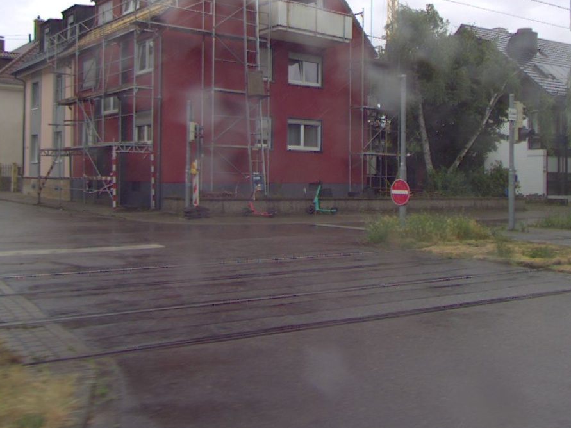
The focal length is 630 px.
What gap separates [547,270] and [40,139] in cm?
2862

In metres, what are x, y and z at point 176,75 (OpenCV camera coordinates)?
(-4.05, -4.92, 22.88)

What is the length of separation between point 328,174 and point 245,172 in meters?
4.68

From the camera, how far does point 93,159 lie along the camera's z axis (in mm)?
26630

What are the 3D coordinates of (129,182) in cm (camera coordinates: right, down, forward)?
(-622, -119, 2476)

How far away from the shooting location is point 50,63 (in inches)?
1226

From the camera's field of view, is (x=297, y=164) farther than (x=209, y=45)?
Yes

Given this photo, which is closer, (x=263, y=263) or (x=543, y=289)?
(x=543, y=289)

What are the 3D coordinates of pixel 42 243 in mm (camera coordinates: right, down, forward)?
(-4547, 536, 11612)

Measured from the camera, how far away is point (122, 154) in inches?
979

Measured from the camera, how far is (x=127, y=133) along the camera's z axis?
974 inches

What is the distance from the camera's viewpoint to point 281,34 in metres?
25.9

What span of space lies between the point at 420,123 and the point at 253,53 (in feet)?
29.6

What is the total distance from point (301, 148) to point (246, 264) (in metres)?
17.6

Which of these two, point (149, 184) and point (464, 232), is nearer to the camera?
point (464, 232)

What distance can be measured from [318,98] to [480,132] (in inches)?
329

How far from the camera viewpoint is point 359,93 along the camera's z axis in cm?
2775

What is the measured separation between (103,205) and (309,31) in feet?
34.8

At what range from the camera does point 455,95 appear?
29677 millimetres

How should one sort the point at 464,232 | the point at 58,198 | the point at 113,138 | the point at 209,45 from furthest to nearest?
the point at 58,198 > the point at 209,45 > the point at 113,138 > the point at 464,232

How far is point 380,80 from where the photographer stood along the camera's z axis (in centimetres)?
3217

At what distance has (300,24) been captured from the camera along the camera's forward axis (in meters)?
24.8

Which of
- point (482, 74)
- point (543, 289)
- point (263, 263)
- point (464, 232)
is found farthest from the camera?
point (482, 74)
